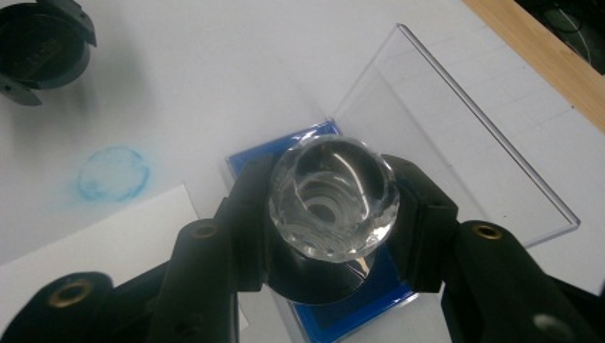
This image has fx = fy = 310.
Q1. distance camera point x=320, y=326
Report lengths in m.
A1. 0.174m

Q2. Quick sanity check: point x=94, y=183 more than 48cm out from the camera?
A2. no

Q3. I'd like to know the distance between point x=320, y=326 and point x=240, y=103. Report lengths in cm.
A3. 17.8cm

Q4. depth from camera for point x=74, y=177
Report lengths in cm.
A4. 21.7cm

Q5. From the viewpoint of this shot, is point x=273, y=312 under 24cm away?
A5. yes

